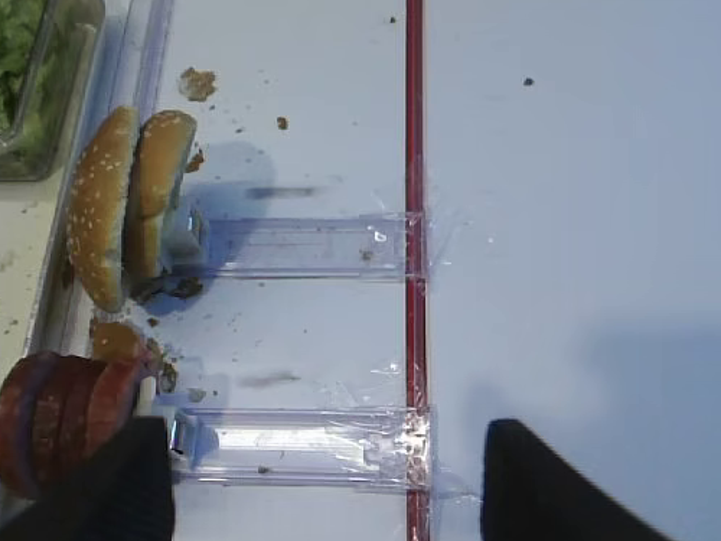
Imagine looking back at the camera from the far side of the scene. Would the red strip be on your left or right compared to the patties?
Left.
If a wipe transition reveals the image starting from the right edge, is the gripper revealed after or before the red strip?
After.
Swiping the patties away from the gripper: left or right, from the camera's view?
Left.
